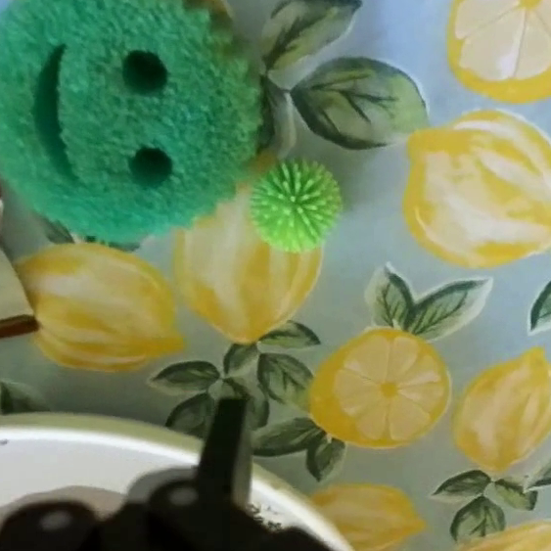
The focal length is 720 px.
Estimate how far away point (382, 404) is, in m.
0.39
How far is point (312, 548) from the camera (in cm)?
9.4
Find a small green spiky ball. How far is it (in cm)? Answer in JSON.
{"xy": [297, 206], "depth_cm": 28.4}
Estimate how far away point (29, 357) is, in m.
0.35
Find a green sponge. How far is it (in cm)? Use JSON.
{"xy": [113, 114], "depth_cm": 25.1}
